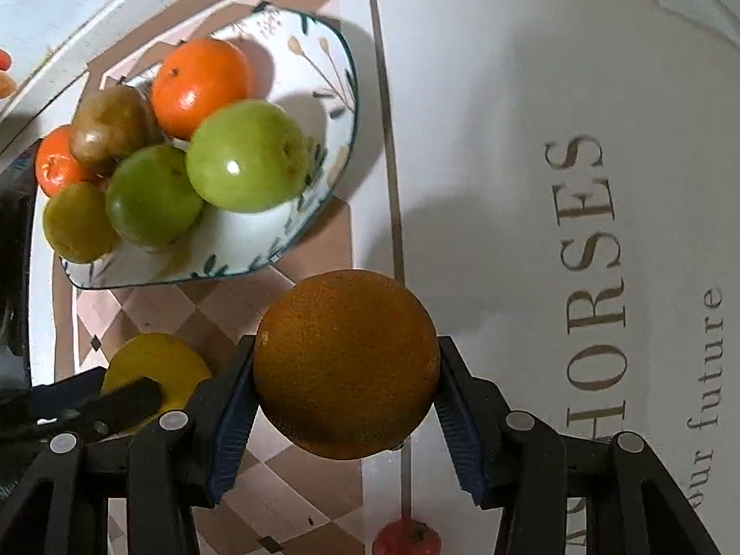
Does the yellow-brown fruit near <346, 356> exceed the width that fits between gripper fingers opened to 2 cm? yes
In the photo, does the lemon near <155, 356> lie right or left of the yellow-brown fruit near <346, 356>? left
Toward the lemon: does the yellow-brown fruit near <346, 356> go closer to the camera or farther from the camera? farther
